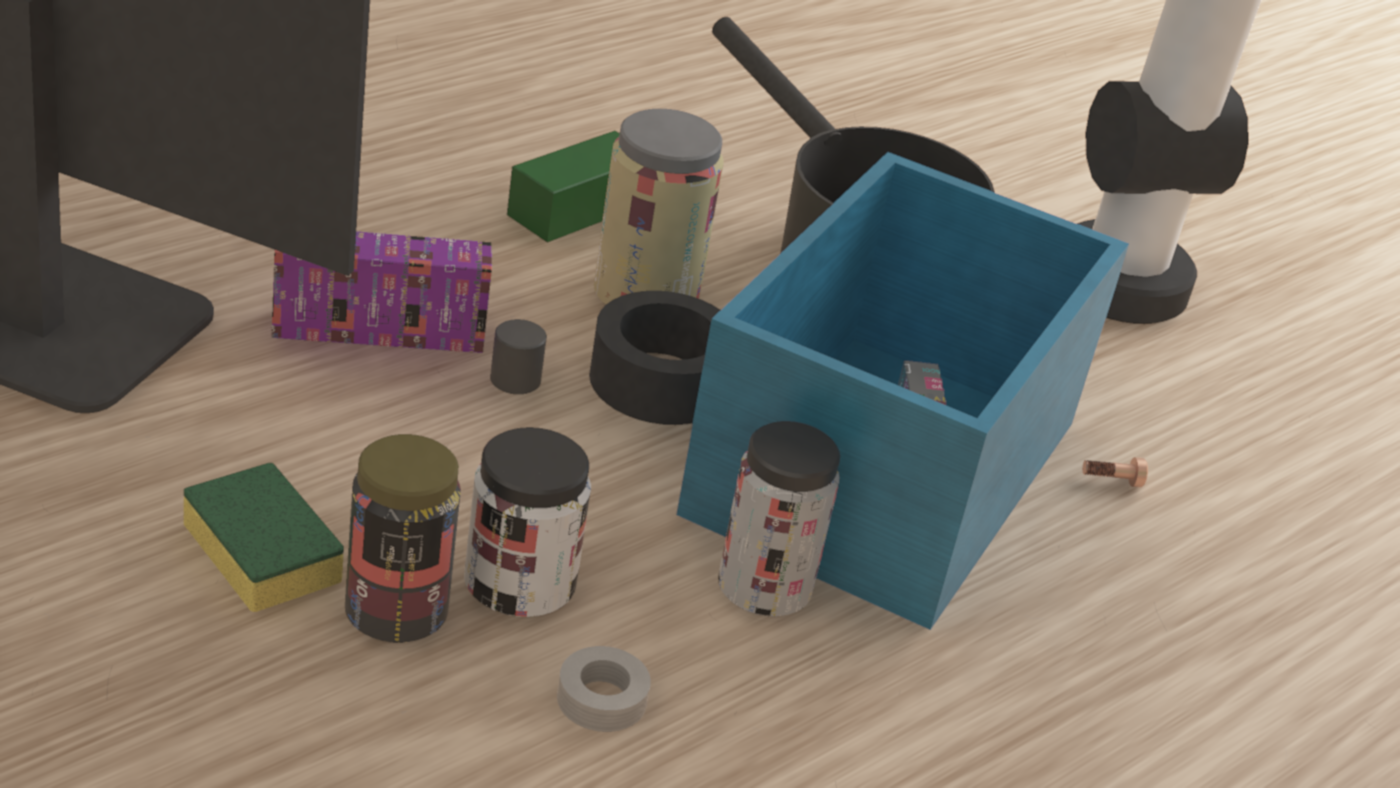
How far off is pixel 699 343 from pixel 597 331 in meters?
0.094

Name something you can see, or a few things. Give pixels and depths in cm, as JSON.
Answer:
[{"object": "block", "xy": [562, 188], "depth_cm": 171.7}]

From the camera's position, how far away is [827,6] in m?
2.212

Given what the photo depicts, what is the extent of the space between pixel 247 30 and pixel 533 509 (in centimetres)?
36.3

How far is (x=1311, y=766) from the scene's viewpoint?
1.354 m

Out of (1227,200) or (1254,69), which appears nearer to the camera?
(1227,200)

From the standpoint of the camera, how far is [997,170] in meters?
1.966

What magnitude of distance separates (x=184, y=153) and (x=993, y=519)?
62.0 centimetres

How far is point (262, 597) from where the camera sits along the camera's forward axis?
1318mm

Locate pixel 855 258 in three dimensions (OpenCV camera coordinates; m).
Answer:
(0.120, -0.105, 1.591)

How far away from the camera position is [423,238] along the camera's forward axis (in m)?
1.571

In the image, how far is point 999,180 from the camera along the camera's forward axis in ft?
6.397

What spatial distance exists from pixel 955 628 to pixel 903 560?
6.6cm

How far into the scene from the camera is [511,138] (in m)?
1.876

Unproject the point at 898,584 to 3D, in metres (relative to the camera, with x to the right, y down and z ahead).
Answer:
(0.135, 0.130, 1.403)

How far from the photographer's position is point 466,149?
1.847m

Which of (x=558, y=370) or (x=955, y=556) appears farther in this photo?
(x=558, y=370)
